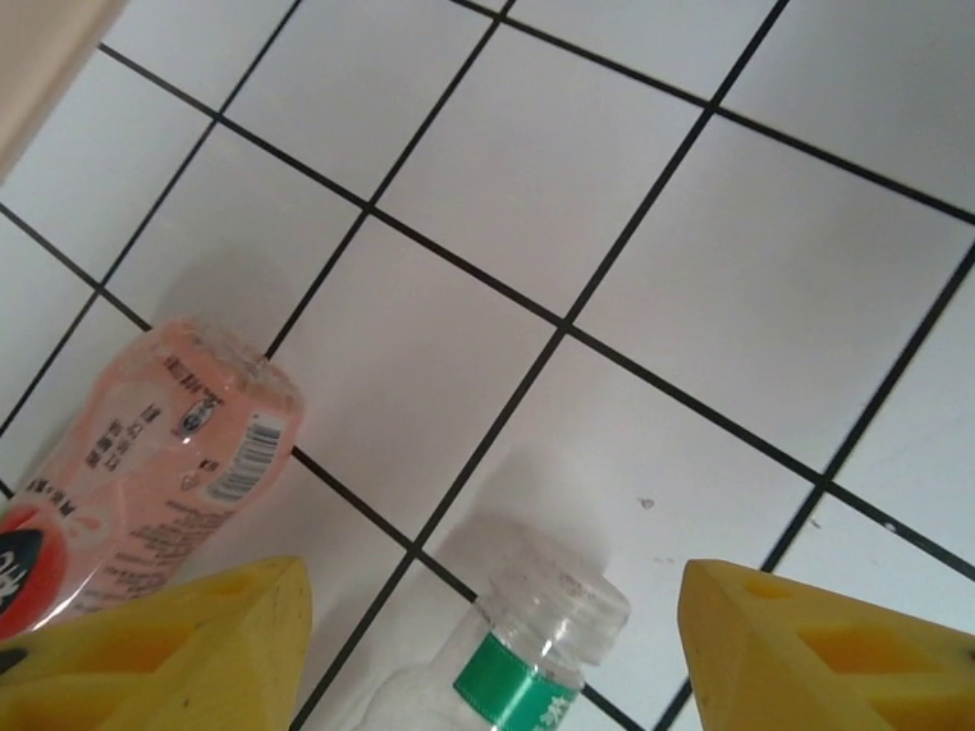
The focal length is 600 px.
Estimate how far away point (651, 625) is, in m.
0.197
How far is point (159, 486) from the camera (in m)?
0.195
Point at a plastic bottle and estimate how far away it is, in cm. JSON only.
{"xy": [506, 673], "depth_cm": 16.2}
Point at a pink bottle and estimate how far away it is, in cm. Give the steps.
Position in the image: (185, 430)
Endpoints: (68, 432), (189, 552)
Size in pixels = √((189 − 68)² + (552 − 432)²) = 170 px
Actual size ≈ 5.8 cm
Distance = focal length × actual size / size in pixels = 600 × 5.8 / 170 = 20.5 cm
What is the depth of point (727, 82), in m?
0.226
